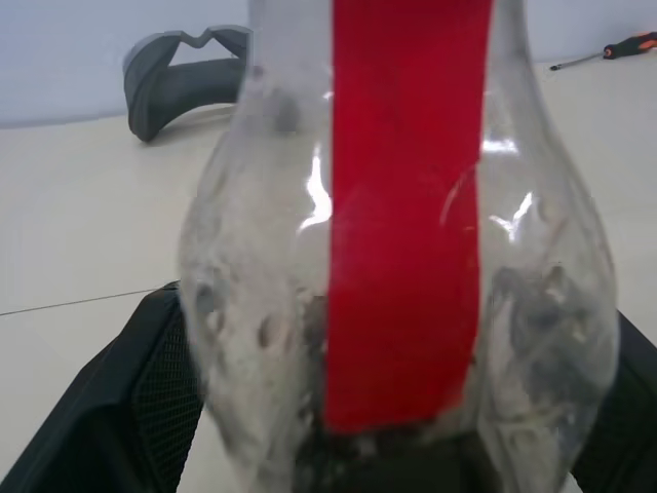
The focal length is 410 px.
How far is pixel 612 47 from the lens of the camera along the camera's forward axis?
0.530m

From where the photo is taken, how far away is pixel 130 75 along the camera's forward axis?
0.425m

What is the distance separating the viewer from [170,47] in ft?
1.307

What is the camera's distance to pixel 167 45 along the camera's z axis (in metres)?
0.396

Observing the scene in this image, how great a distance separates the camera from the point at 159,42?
397mm

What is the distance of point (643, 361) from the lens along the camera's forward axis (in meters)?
0.063

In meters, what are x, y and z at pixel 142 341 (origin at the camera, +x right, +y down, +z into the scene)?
(-0.030, 0.015, 0.065)

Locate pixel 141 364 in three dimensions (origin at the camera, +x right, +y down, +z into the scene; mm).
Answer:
(-29, 18, 61)

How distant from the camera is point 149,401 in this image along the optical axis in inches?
2.43

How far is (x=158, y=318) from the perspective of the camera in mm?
70

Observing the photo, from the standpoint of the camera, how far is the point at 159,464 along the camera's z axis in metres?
0.063
